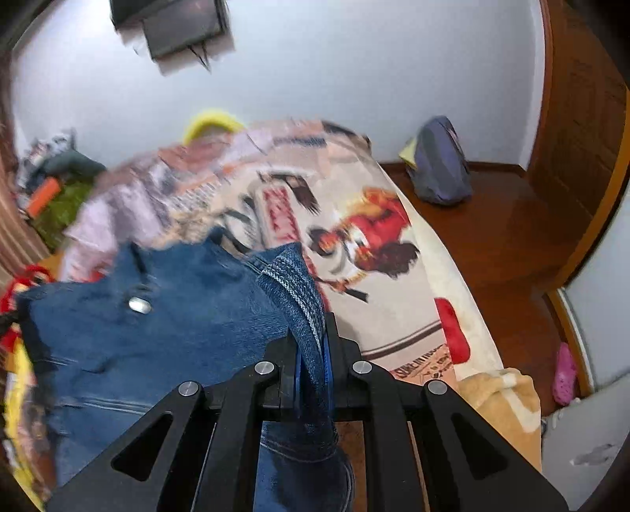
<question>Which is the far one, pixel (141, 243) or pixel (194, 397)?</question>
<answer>pixel (141, 243)</answer>
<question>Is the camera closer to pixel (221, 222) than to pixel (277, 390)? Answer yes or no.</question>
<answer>No.</answer>
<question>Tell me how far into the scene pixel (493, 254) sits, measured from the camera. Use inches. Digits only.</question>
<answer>34.0</answer>
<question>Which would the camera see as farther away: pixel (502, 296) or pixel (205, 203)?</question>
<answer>pixel (502, 296)</answer>
